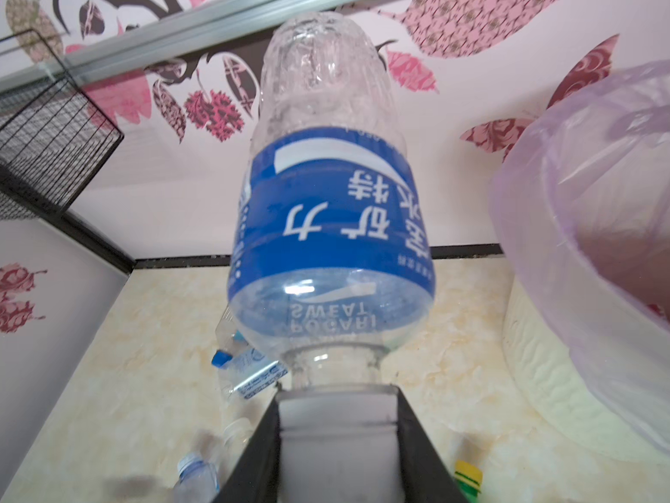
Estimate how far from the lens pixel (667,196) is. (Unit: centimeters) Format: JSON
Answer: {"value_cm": 30.4}
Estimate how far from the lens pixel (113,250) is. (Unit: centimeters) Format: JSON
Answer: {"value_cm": 75.4}
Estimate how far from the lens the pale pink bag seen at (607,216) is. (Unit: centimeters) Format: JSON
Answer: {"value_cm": 34.2}
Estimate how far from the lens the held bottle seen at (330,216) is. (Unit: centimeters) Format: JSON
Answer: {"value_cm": 6.9}
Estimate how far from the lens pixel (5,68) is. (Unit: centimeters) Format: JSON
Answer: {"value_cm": 39.2}
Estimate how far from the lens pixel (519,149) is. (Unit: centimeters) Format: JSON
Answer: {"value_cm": 24.3}
